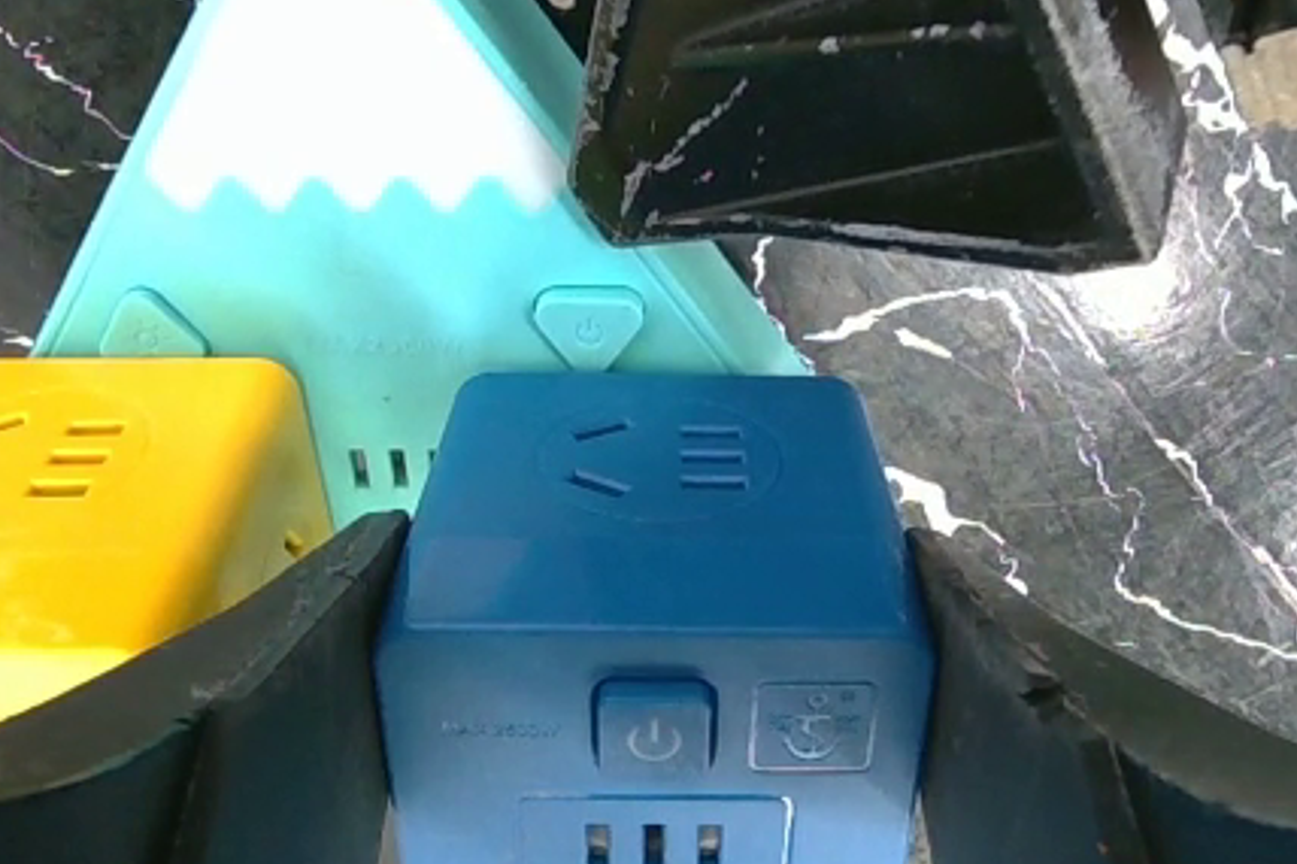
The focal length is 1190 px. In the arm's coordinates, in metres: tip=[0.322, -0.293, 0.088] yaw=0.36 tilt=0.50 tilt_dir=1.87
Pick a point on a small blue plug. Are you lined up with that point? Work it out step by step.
Small blue plug: pixel (656, 668)
Spot straight below the gripper: (662, 558)
Gap right in the picture ≈ -0.001 m
Gap up in the picture ≈ 0.004 m
Picture right, in the arm's axes = (cos(yaw), sin(yaw)) = (cos(0.36), sin(0.36)) = (0.936, 0.352)
Picture up, in the arm's axes = (-sin(yaw), cos(yaw)) = (-0.352, 0.936)
Move = gap right · picture right + gap up · picture up = -0.001 · (0.936, 0.352) + 0.004 · (-0.352, 0.936) = (-0.002, 0.003) m
New position = tip + move = (0.322, -0.293) + (-0.002, 0.003) = (0.320, -0.290) m
Distance to move = √((-0.002)² + 0.003²) = 0.004 m
Lined up (within 0.02 m)? 0.004 < 0.02, so yes
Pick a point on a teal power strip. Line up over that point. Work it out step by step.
Teal power strip: pixel (340, 204)
Spot straight below the gripper: (662, 558)
Gap right in the picture ≈ -0.044 m
Gap up in the picture ≈ 0.039 m
Picture right, in the arm's axes = (cos(yaw), sin(yaw)) = (cos(0.36), sin(0.36)) = (0.936, 0.352)
Picture up, in the arm's axes = (-sin(yaw), cos(yaw)) = (-0.352, 0.936)
Move = gap right · picture right + gap up · picture up = -0.044 · (0.936, 0.352) + 0.039 · (-0.352, 0.936) = (-0.055, 0.021) m
New position = tip + move = (0.322, -0.293) + (-0.055, 0.021) = (0.267, -0.272) m
Distance to move = √((-0.055)² + 0.021²) = 0.059 m
Lined up already (within 0.02 m)? 0.059 ≥ 0.02, so no
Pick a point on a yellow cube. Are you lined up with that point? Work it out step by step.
Yellow cube: pixel (22, 522)
Spot straight below the gripper: (662, 558)
Gap right in the picture ≈ -0.079 m
Gap up in the picture ≈ 0.005 m
Picture right, in the arm's axes = (cos(yaw), sin(yaw)) = (cos(0.36), sin(0.36)) = (0.936, 0.352)
Picture up, in the arm's axes = (-sin(yaw), cos(yaw)) = (-0.352, 0.936)
Move = gap right · picture right + gap up · picture up = -0.079 · (0.936, 0.352) + 0.005 · (-0.352, 0.936) = (-0.076, -0.023) m
New position = tip + move = (0.322, -0.293) + (-0.076, -0.023) = (0.246, -0.316) m
Distance to move = √((-0.076)² + (-0.023)²) = 0.079 m
Lined up (within 0.02 m)? 0.079 ≥ 0.02, so no
